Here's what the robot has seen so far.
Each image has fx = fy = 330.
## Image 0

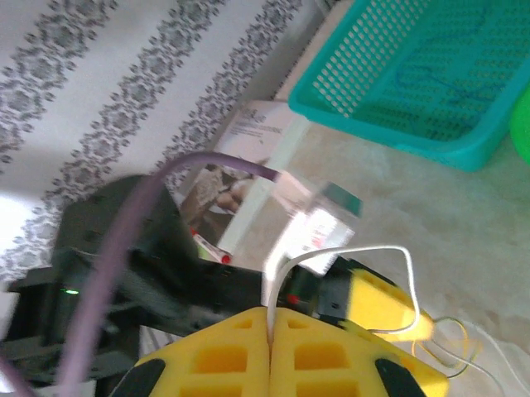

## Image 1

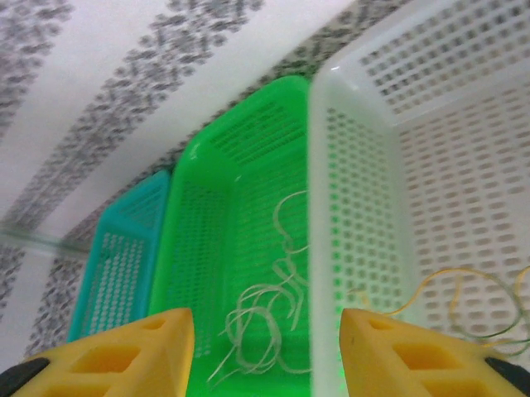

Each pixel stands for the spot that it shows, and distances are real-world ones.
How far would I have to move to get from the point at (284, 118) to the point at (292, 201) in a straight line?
~110 mm
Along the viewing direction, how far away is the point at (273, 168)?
~483 mm
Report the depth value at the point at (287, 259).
~405 mm
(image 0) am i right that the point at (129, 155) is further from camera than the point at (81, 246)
yes
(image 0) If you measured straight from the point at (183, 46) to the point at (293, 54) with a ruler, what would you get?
~254 mm
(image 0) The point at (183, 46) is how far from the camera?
~596 mm
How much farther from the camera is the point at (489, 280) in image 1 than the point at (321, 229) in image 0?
82 mm
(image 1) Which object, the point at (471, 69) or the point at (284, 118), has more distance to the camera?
the point at (284, 118)
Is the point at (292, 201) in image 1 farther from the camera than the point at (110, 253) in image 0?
yes
